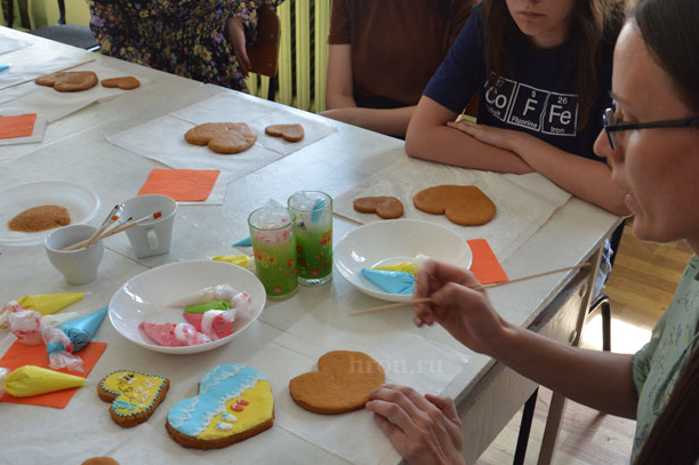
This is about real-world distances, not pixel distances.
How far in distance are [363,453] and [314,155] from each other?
931mm

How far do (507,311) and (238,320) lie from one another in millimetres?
444

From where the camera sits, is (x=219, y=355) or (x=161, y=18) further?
(x=161, y=18)

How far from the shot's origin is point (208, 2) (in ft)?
7.99

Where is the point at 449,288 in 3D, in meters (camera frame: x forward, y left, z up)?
(1.04, -0.15, -0.09)

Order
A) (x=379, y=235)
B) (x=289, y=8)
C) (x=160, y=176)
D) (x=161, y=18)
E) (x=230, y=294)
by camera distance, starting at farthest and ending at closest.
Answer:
(x=289, y=8)
(x=161, y=18)
(x=160, y=176)
(x=379, y=235)
(x=230, y=294)

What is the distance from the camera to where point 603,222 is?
1.41 meters

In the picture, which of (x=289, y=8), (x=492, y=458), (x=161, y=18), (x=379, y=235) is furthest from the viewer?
(x=289, y=8)

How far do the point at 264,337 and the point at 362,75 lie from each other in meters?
1.49

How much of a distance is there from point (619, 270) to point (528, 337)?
5.84 feet

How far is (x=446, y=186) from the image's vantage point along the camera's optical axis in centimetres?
150

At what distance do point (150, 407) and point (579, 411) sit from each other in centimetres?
151

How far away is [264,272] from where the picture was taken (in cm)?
117

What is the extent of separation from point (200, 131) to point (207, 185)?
0.88 ft

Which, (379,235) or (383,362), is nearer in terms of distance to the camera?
(383,362)

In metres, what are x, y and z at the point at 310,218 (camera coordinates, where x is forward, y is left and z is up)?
(1.16, 0.06, 0.02)

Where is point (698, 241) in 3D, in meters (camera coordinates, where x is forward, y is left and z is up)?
(0.77, -0.40, -0.01)

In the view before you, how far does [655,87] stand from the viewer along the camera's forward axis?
71 centimetres

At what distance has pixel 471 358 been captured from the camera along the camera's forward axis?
105 centimetres

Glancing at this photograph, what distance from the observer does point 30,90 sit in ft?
6.61

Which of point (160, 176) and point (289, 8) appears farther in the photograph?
point (289, 8)

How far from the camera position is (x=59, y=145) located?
1.74 metres

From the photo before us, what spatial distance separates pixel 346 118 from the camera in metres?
2.14
